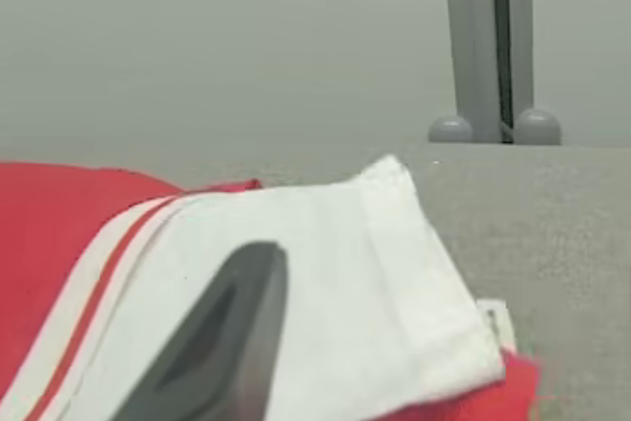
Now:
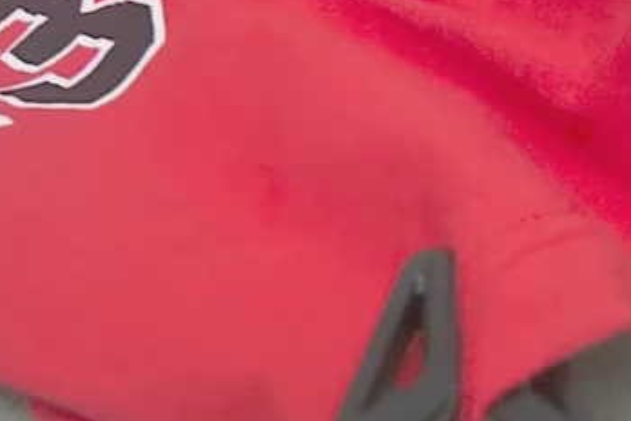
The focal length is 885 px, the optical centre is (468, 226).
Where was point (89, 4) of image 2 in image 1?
out of view
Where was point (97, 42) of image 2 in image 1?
out of view
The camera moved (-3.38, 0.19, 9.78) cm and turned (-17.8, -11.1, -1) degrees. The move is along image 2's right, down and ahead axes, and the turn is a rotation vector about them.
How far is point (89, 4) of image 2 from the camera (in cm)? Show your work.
Same point in image 1: out of view, so can't triangulate
Depth by eye ≈ 21.1 cm
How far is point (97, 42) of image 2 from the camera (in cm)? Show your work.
Same point in image 1: out of view, so can't triangulate
Depth by eye ≈ 19.6 cm
